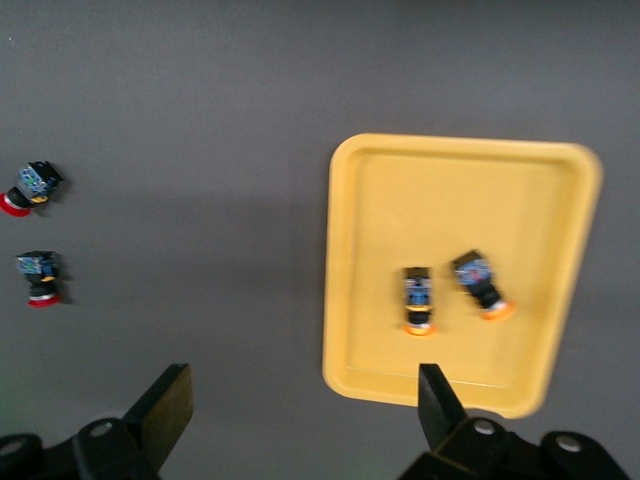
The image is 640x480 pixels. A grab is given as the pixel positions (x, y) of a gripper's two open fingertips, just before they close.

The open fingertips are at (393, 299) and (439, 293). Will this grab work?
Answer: Yes

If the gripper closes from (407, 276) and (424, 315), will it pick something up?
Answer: No

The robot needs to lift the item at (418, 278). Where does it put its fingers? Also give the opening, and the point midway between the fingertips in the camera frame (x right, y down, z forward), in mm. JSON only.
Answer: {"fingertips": [[396, 299], [438, 299]], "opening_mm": 50, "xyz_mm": [115, 71, 470]}

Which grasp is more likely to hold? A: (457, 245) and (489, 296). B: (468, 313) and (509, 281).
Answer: B

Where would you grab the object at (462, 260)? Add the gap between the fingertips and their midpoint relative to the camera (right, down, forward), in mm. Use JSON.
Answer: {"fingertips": [[459, 294], [501, 272]], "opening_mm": 54, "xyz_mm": [185, 49, 453]}

